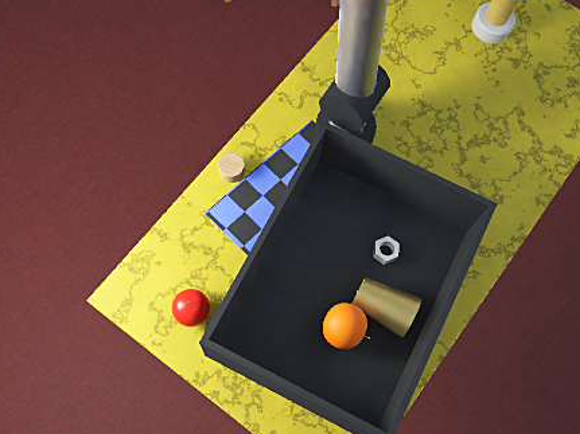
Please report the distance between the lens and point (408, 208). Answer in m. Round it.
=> 1.16 m.
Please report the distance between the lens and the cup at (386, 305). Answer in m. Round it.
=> 1.03 m.
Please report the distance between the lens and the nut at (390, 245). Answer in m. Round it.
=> 1.12 m.
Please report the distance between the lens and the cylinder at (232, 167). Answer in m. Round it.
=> 1.14 m.
